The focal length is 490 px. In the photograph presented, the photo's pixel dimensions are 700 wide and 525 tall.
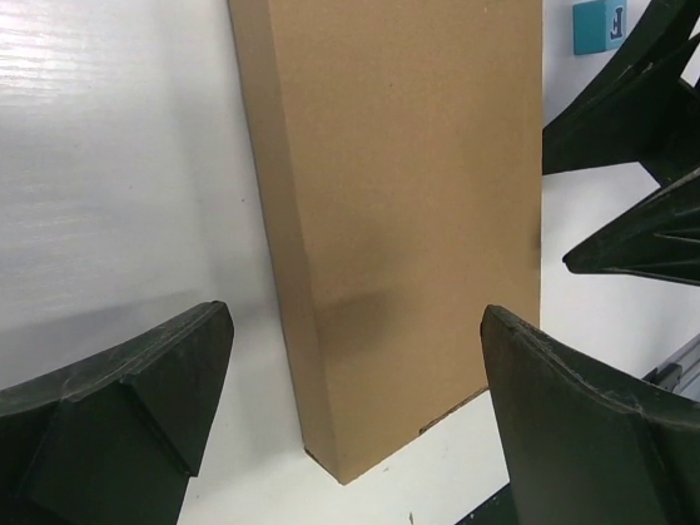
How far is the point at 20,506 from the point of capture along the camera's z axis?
6.7cm

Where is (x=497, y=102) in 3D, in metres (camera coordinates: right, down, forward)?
(0.061, -0.066, 0.198)

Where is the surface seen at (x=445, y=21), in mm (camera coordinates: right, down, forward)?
(34, -86, 172)

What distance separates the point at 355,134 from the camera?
159 millimetres

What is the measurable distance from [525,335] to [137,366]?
0.085 meters

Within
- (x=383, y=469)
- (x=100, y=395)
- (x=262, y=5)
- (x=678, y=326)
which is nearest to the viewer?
(x=100, y=395)

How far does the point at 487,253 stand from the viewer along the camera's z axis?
0.702ft

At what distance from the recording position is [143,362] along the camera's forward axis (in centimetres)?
10.0

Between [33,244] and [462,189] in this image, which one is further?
[462,189]

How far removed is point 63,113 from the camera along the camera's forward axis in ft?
0.451

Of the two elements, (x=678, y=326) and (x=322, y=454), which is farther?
(x=678, y=326)

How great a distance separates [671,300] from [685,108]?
1.053ft

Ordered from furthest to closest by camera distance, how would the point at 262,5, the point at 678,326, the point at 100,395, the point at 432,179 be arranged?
the point at 678,326, the point at 432,179, the point at 262,5, the point at 100,395

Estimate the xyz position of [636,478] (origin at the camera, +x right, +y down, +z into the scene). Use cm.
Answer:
(3.9, 2.9, 6.5)

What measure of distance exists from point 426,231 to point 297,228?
0.182ft

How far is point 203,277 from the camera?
17.2 cm

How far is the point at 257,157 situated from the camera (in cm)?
16.7

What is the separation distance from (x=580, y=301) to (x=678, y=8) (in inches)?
8.07

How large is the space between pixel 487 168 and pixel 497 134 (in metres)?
0.015

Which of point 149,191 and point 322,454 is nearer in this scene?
point 149,191

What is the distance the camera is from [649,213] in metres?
0.197

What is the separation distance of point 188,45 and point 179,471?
12.4cm

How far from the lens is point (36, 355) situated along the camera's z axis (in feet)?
0.477
